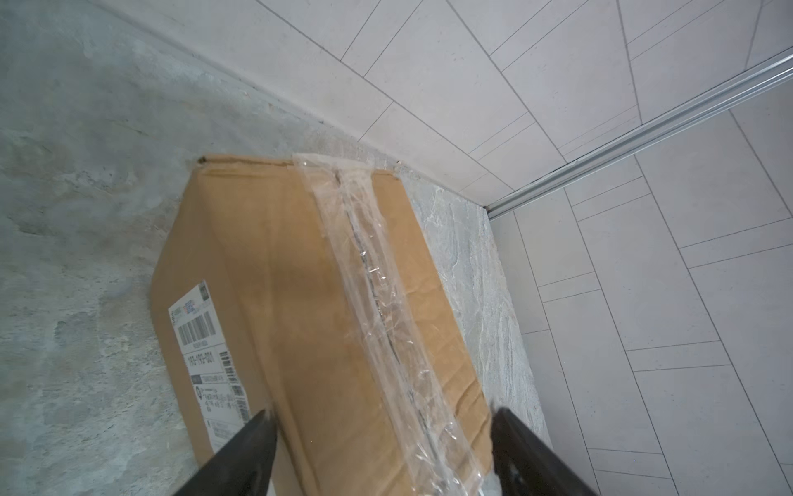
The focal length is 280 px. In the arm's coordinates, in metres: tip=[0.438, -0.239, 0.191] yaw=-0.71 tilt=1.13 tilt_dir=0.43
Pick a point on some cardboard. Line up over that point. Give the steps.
Cardboard: pixel (246, 242)
Spot straight below the gripper: (343, 425)
Gap right in the image ≈ -0.048 m
Gap up in the image ≈ 0.060 m
Image right, in the arm's axes = (cos(yaw), sin(yaw)) = (cos(-0.71), sin(-0.71)) = (0.758, -0.652)
Image up, in the arm's axes = (-sin(yaw), cos(yaw)) = (0.652, 0.758)
Move = gap right × image right + gap up × image up = -0.048 × (0.758, -0.652) + 0.060 × (0.652, 0.758) = (0.003, 0.077) m
Goal = tip + move = (0.438, -0.239) + (0.003, 0.077) = (0.441, -0.162) m
Distance to move = √(0.003² + 0.077²) = 0.077 m
Already lined up (within 0.02 m)? 0.077 ≥ 0.02, so no
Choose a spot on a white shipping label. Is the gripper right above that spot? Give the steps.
White shipping label: pixel (221, 397)
Spot straight below the gripper: (343, 425)
Gap right in the image ≈ -0.031 m
Gap up in the image ≈ 0.012 m
Image right, in the arm's axes = (cos(yaw), sin(yaw)) = (cos(-0.71), sin(-0.71)) = (0.758, -0.652)
Image up, in the arm's axes = (-sin(yaw), cos(yaw)) = (0.652, 0.758)
Move = gap right × image right + gap up × image up = -0.031 × (0.758, -0.652) + 0.012 × (0.652, 0.758) = (-0.016, 0.029) m
Goal = tip + move = (0.438, -0.239) + (-0.016, 0.029) = (0.422, -0.210) m
Distance to move = √((-0.016)² + 0.029²) = 0.033 m
Lined up (within 0.02 m)? 0.033 ≥ 0.02, so no
